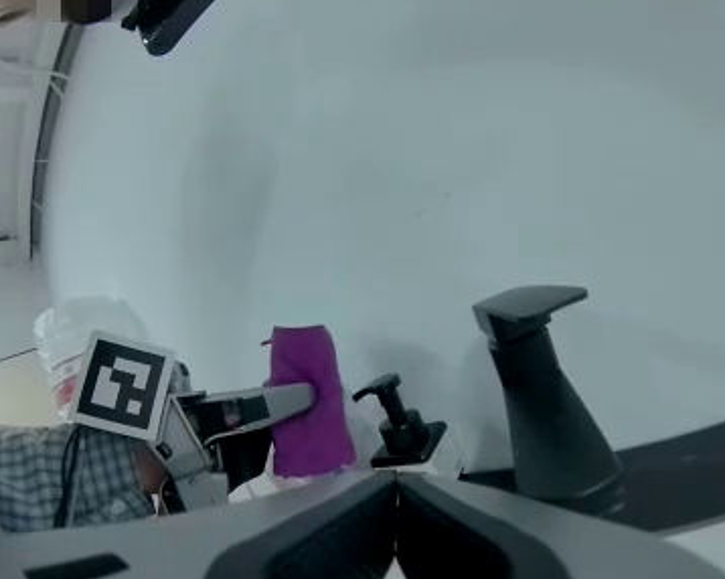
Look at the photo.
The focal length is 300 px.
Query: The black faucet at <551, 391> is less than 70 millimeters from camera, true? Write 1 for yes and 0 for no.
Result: 0
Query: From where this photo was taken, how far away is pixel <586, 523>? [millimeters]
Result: 53 millimeters.
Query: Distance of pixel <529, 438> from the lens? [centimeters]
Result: 13.1 centimeters.
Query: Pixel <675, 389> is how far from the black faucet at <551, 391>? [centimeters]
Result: 15.3 centimeters.
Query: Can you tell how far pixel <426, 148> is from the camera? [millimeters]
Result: 267 millimeters.
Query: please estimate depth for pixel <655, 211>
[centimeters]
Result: 17.3 centimeters.
